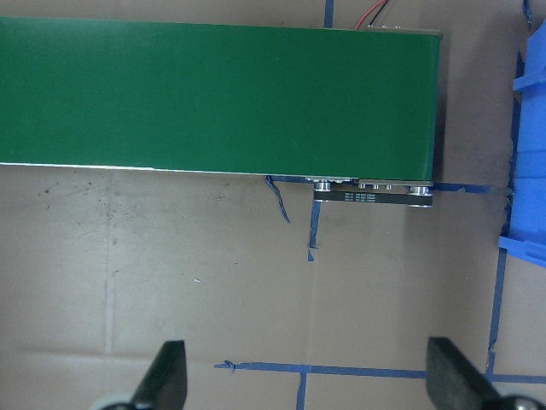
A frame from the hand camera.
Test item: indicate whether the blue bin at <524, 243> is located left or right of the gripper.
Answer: right
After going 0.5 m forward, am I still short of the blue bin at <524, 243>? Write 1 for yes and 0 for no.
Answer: 0
